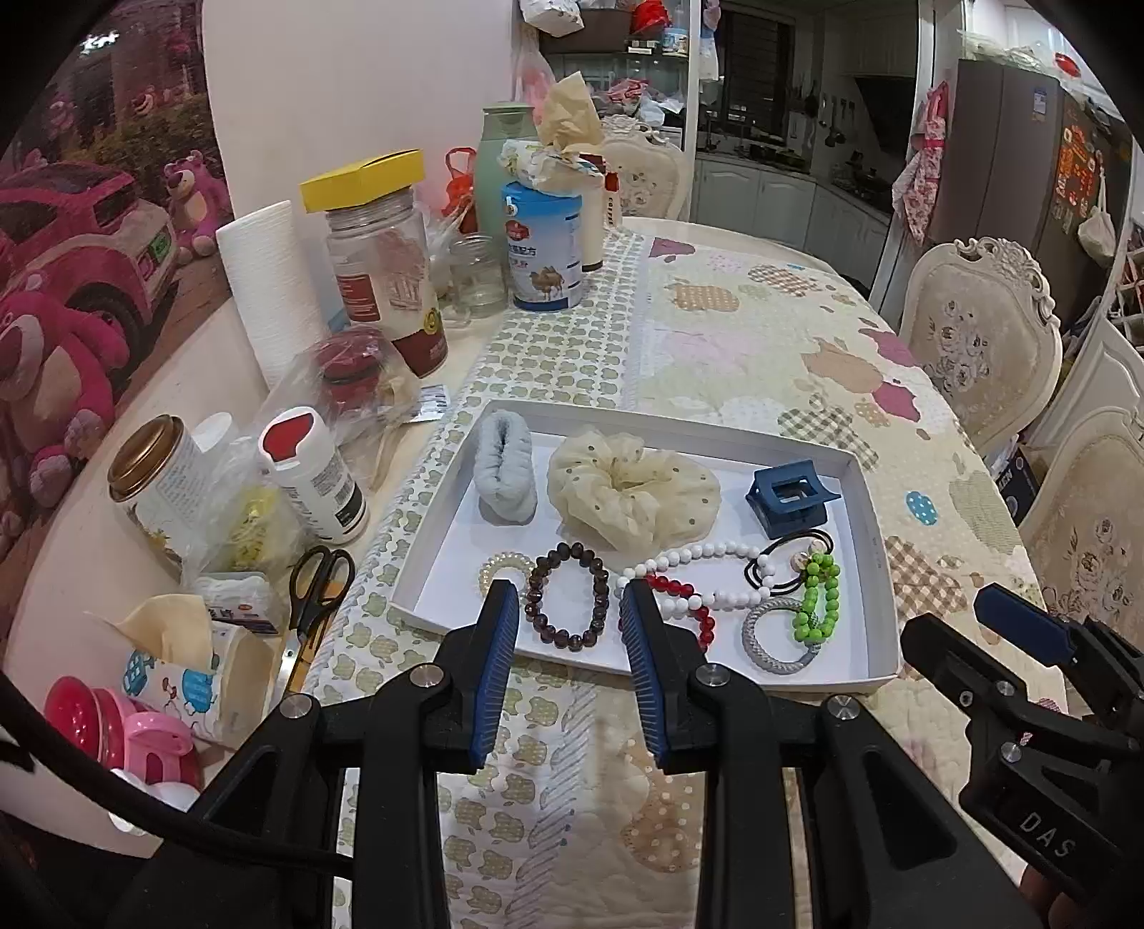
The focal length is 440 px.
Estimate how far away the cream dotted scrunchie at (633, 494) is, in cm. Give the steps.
Physical size: about 12.9 cm
Opposite edges: (549, 470), (710, 530)
Apparent size = sqrt((710 - 549)^2 + (530 - 470)^2) = 172 px
Distance from the camera = focal length * physical size / apparent size = 440 * 12.9 / 172 = 33.0 cm
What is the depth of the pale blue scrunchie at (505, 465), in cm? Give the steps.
Physical size: about 4.4 cm
Opposite edges: (473, 468), (532, 461)
Apparent size = sqrt((532 - 473)^2 + (468 - 461)^2) = 59 px
Distance from the camera = focal length * physical size / apparent size = 440 * 4.4 / 59 = 32.8 cm
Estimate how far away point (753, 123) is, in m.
2.459
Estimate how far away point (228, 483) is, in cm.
25.7
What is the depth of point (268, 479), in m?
0.288
